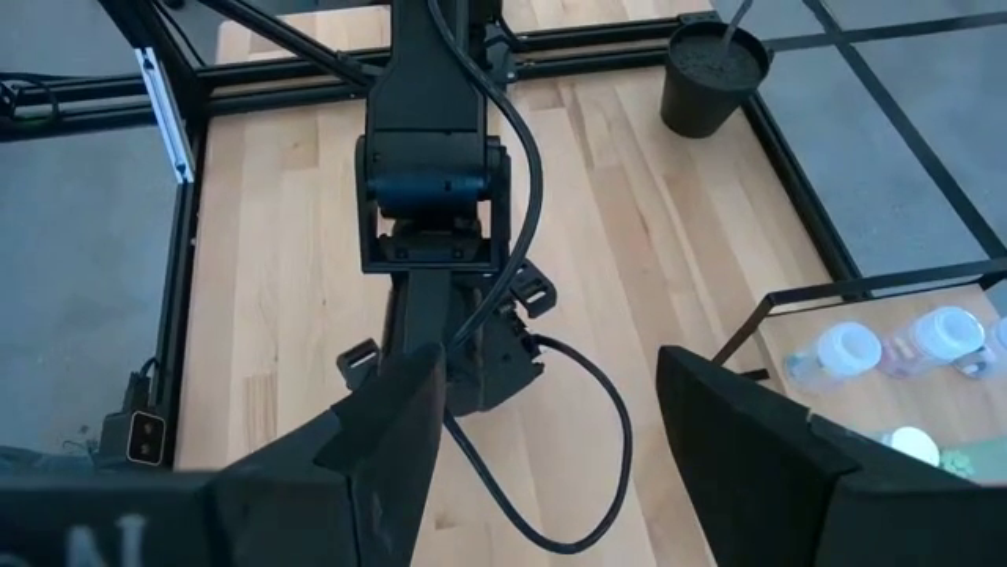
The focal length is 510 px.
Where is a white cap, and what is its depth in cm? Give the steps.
Pixel: (949, 331)
Opposite edges: (937, 309), (961, 357)
Span in pixels = sqrt((961 - 937)^2 + (357 - 309)^2) = 54 px
Actual span ≈ 3.3 cm
Depth = focal length * actual span / span in pixels = 510 * 3.3 / 54 = 31.2 cm
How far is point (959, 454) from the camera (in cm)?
34.7
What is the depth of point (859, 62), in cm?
203.9
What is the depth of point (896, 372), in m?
0.38
